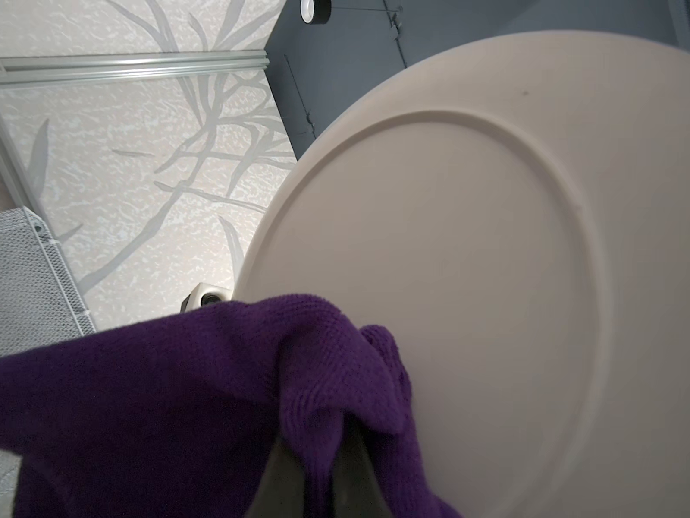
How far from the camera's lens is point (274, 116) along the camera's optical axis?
2.500 ft

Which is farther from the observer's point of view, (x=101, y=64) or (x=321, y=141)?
(x=101, y=64)

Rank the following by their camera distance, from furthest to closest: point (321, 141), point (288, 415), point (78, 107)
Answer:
point (78, 107)
point (321, 141)
point (288, 415)

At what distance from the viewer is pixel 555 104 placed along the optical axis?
0.093m

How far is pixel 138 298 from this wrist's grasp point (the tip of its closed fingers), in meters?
0.607

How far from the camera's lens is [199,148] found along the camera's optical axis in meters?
0.640

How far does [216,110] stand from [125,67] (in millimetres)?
186

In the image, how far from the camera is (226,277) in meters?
0.651

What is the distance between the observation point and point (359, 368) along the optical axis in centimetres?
7.4

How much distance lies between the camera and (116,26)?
48.2cm

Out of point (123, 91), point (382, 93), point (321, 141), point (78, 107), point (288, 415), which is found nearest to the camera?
point (288, 415)

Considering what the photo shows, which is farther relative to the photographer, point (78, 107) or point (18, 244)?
point (78, 107)

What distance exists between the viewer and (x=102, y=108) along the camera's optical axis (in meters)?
0.535

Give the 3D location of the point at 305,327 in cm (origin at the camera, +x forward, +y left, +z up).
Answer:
(8.0, 1.1, -1.8)

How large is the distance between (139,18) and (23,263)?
45.0 centimetres

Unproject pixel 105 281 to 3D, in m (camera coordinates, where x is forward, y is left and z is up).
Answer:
(0.516, 0.462, -0.041)

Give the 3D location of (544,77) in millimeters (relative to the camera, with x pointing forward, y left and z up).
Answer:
(99, -63, 54)

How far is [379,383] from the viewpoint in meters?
0.076

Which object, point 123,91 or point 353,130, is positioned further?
point 123,91

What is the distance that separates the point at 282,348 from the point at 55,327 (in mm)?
608

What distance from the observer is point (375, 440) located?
0.080 metres

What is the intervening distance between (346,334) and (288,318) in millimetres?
17

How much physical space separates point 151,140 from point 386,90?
25.08 inches

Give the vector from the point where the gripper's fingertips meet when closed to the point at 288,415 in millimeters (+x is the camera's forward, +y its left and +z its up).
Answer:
(-27, 5, 15)

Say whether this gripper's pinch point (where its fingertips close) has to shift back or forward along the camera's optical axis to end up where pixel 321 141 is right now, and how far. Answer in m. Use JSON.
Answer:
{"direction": "forward", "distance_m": 0.073}

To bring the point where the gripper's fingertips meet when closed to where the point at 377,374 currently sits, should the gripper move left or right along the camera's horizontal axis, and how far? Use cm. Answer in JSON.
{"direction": "right", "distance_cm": 1.7}

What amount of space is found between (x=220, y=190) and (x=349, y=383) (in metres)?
0.684
